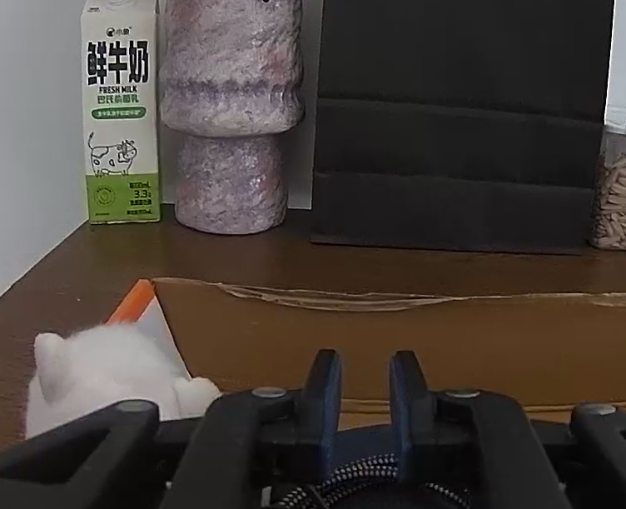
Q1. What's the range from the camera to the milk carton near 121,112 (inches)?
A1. Around 21.7 inches.

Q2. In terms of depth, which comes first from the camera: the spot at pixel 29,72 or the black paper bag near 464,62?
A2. The black paper bag near 464,62.

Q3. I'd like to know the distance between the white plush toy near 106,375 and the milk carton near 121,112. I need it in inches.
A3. Around 17.6 inches.

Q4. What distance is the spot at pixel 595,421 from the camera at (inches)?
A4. Around 3.4 inches.

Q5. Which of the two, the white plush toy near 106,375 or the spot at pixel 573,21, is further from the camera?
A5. The spot at pixel 573,21.

